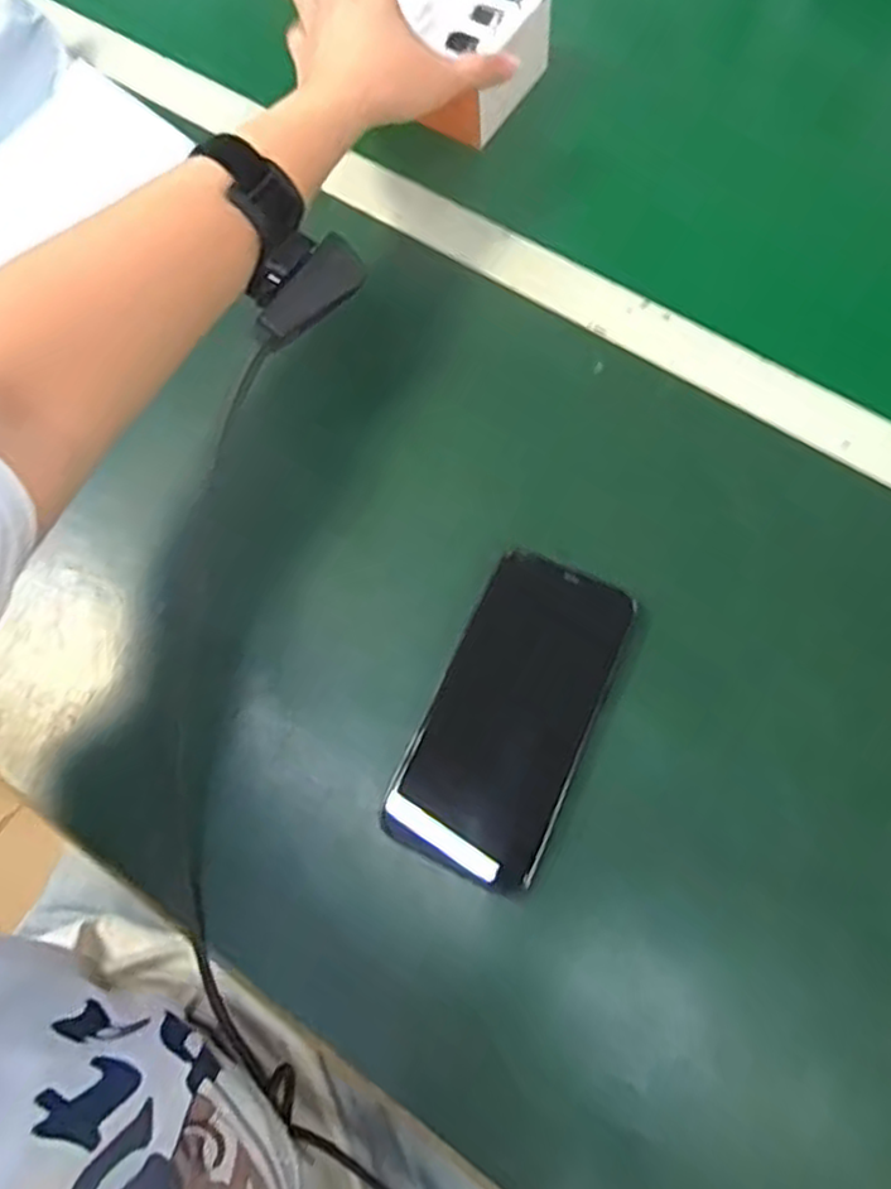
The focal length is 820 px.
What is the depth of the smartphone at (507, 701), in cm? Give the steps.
Edge pixels: (575, 570), (448, 866)
True size across the line of sight ≈ 16.6 cm
Size in pixels = sqrt((575 - 448)^2 + (866 - 570)^2) = 322 px
Depth = focal length * true size / size in pixels = 820 * 16.6 / 322 = 42.3 cm
